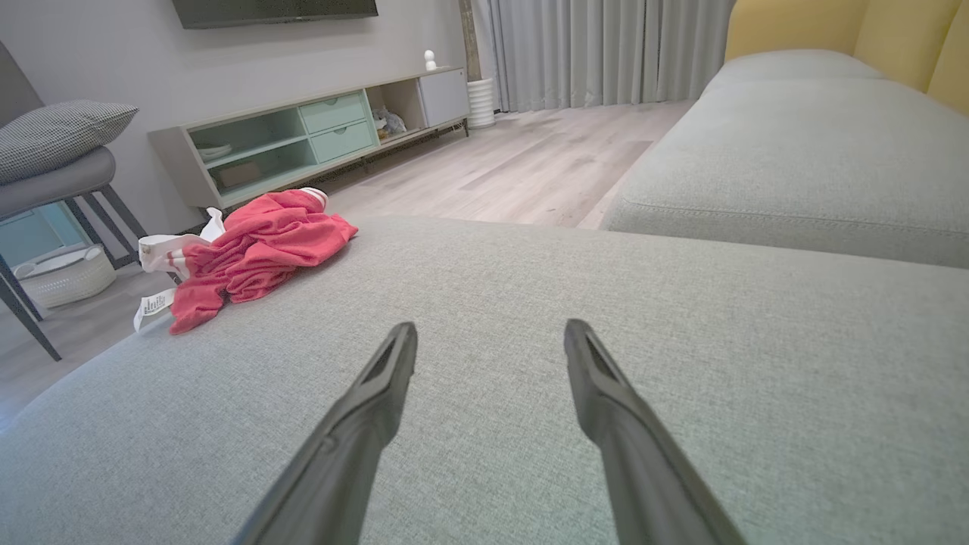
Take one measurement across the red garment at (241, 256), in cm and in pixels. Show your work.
Real span ~ 17.0 cm
Opposite edges: (175, 295), (323, 211)
Span in the image = sqrt((323 - 175)**2 + (295 - 211)**2) = 170 px
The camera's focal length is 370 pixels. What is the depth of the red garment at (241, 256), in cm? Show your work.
Distance = focal length * real span / span in the image = 370 * 17.0 / 170 = 37.0 cm
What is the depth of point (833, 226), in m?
0.418
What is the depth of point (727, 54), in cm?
229.2
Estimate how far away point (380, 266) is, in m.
0.379
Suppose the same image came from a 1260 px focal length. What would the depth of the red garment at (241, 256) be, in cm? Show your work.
Distance = focal length * real span / span in the image = 1260 * 17.0 / 170 = 126.0 cm
